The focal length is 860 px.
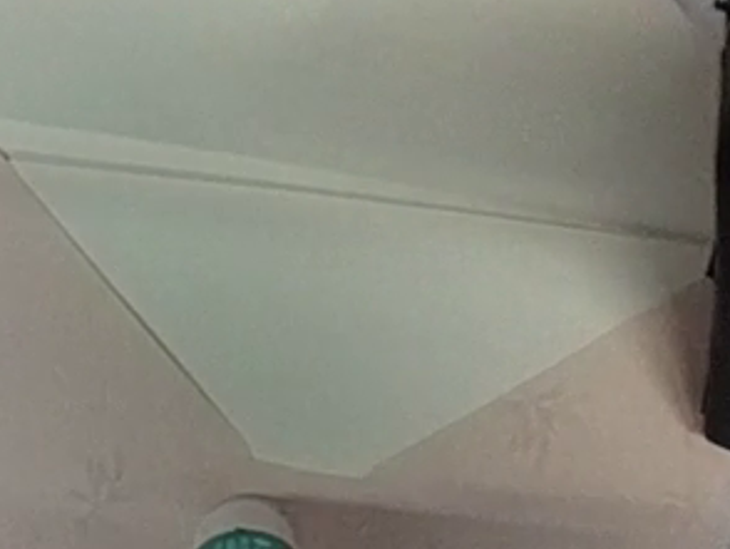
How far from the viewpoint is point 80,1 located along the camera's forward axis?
0.443ft

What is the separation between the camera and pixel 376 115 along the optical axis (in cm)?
13.9

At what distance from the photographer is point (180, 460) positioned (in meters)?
0.141

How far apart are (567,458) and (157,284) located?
76 mm

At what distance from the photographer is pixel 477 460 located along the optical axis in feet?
0.468

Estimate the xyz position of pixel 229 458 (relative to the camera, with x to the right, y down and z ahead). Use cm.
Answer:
(-2.2, 3.1, 14.1)

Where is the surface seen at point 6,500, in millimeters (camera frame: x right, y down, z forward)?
(-63, 41, 140)

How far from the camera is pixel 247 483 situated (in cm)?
14.1

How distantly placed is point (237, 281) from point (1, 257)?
4.1cm

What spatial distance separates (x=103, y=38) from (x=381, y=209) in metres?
0.055

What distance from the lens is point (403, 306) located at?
0.462 feet

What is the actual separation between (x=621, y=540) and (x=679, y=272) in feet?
0.157

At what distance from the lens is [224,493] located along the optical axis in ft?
0.463

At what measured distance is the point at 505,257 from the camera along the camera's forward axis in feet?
0.463
